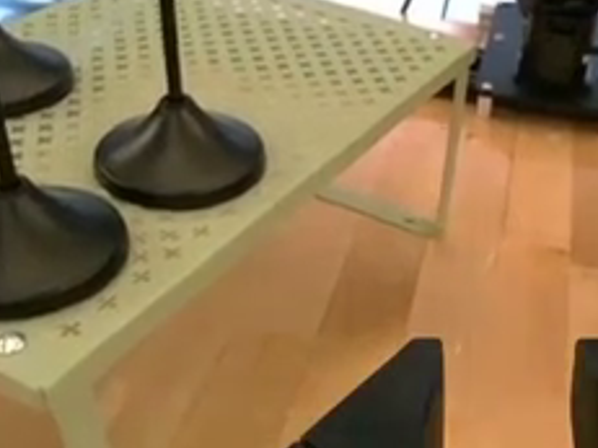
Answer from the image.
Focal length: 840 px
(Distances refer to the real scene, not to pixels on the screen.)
pixel (125, 86) distance from pixel (487, 257): 25.2 cm.
closer to camera (pixel (47, 229) vs pixel (487, 257)): Pixel (47, 229).
closer one (pixel (53, 1), pixel (37, 260)): Pixel (37, 260).
range to pixel (203, 446): 41.9 cm.
straight-line distance pixel (47, 229) to pixel (203, 446): 16.5 cm.
